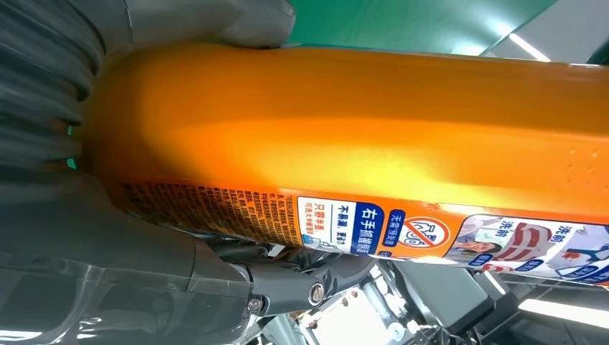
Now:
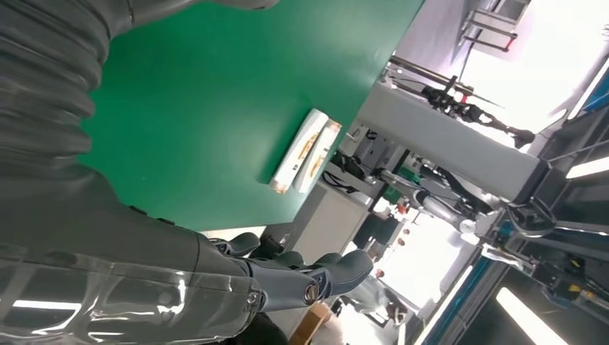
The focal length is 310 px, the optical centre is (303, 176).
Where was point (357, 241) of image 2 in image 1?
hidden
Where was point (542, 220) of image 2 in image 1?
out of view
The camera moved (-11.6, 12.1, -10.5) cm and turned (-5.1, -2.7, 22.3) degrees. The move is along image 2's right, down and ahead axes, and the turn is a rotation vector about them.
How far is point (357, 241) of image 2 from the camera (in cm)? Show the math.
In image 1: hidden, so can't triangulate
Depth by eye ≈ 264.0 cm
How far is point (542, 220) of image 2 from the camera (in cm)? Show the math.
In image 1: out of view, so can't triangulate
Depth by eye ≈ 162.2 cm
